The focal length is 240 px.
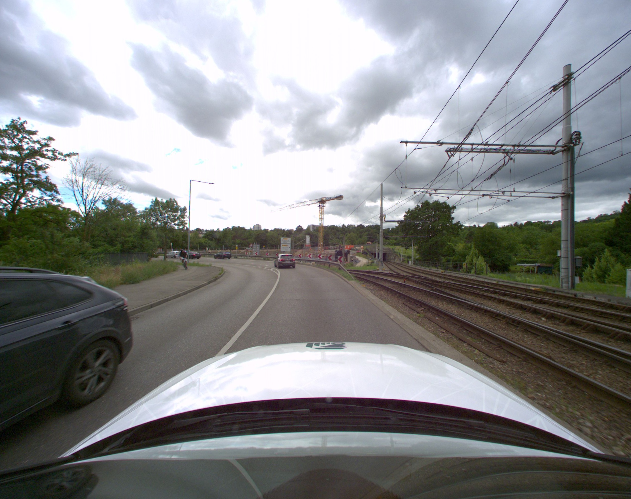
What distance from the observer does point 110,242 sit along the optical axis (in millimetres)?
23035

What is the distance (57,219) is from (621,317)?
35392mm

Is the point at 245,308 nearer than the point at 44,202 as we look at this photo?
Yes

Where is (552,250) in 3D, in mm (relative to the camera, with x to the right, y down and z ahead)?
(53879, 270, 53117)

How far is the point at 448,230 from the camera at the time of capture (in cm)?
6850

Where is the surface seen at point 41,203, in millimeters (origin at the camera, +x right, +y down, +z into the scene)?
(-24235, -4007, 22226)

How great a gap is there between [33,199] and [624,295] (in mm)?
39413

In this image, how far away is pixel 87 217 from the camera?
21765mm

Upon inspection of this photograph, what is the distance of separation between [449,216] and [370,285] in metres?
72.3

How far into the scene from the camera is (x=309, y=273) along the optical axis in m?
19.9

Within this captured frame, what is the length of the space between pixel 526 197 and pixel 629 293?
18.4 ft

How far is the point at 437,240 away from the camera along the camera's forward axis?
65.2 meters

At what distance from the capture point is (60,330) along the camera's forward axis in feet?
7.67

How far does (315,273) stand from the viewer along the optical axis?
1930 cm

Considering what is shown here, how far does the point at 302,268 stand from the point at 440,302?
18039 mm

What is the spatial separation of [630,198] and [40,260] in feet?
282

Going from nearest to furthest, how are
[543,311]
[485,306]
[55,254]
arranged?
[543,311], [485,306], [55,254]

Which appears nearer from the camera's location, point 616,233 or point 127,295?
point 127,295

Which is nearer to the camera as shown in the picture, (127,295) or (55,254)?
(127,295)

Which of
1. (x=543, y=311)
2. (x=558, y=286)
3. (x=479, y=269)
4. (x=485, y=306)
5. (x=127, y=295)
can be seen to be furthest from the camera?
(x=479, y=269)

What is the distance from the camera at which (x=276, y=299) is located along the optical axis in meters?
8.80

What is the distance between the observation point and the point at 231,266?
105ft

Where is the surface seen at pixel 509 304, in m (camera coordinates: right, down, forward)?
(6.64, 1.84, 8.07)
